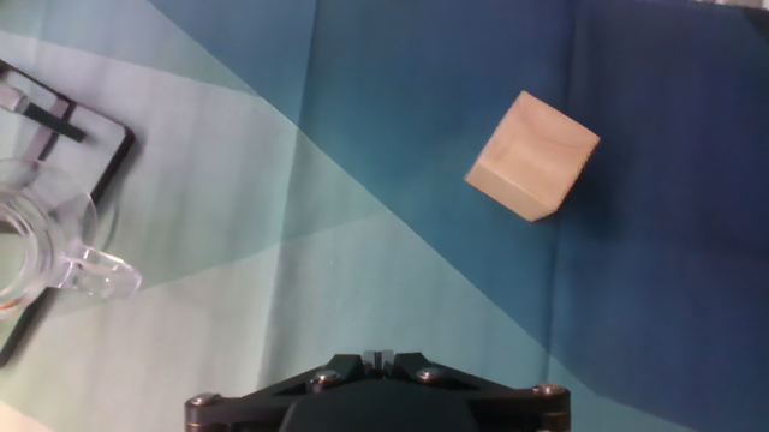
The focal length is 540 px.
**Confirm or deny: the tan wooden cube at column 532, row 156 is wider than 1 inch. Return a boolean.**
true

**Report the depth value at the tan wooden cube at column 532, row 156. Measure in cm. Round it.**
about 36 centimeters

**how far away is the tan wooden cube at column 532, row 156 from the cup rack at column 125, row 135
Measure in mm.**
about 297 millimeters

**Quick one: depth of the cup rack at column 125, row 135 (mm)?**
about 408 millimeters

